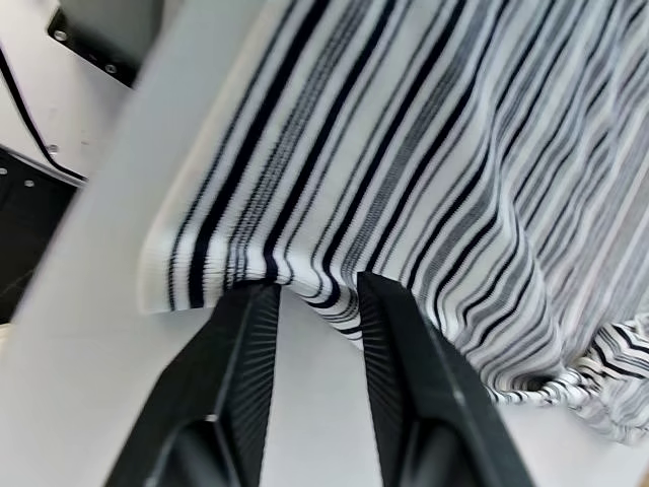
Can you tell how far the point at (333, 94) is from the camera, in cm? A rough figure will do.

8 cm

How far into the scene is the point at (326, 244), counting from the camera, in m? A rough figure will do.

0.09 m

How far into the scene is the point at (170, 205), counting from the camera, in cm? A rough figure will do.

8 cm

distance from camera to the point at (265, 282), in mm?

82 mm

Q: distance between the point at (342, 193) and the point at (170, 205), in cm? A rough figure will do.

5 cm

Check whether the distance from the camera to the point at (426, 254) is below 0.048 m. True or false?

false

